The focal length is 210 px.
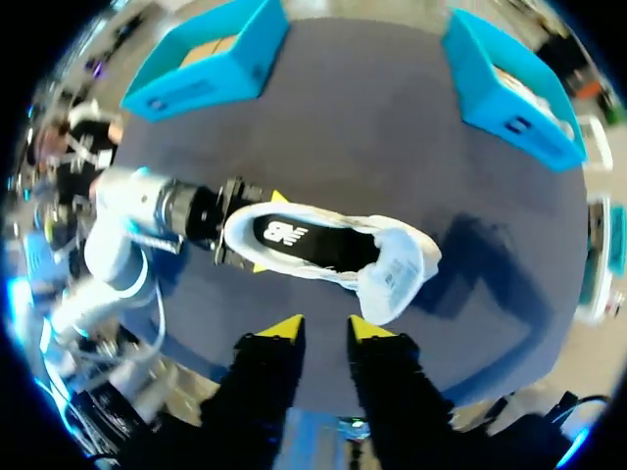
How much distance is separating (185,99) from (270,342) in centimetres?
49.6

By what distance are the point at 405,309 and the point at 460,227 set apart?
171mm

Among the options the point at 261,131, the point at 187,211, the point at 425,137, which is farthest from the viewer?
the point at 261,131

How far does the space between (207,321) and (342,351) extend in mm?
273

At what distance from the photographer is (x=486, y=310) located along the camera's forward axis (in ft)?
0.985

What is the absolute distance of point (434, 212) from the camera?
0.305m

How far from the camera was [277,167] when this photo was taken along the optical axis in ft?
1.064

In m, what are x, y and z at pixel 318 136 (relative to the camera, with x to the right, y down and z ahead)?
(-0.014, -0.176, 0.317)

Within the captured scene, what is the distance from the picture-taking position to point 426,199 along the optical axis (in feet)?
1.004

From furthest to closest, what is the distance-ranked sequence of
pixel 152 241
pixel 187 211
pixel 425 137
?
1. pixel 425 137
2. pixel 152 241
3. pixel 187 211

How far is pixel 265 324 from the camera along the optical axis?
0.334 m

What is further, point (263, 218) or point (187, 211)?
point (263, 218)

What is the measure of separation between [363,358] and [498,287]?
0.393 metres

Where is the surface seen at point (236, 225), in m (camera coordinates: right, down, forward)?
(-0.104, -0.017, 0.221)

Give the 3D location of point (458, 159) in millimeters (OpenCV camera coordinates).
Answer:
(238, -148, 297)

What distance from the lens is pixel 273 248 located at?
29.3 cm

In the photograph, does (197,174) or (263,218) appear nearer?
(263,218)

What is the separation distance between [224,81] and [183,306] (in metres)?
0.460

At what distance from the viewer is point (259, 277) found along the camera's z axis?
1.090 ft

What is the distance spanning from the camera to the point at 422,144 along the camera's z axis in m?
0.303

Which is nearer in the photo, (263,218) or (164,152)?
(263,218)

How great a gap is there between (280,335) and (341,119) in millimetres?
341

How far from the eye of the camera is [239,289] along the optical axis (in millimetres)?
336
